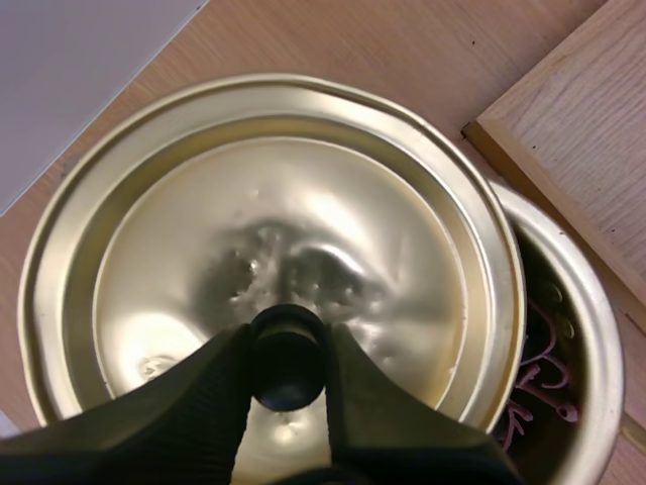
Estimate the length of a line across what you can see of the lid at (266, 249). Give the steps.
Real size: about 15.6 cm
Edges: (33, 246), (517, 254)
Size in pixels = sqrt((517 - 33)^2 + (254 - 246)^2) = 484 px
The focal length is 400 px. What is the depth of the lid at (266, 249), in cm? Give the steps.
Distance = focal length * real size / size in pixels = 400 * 15.6 / 484 = 12.9 cm
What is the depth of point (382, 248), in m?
0.136
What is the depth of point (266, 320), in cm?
12.4
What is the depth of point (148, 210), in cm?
13.4
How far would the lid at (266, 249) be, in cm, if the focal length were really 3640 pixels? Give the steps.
Distance = focal length * real size / size in pixels = 3640 * 15.6 / 484 = 117.3 cm
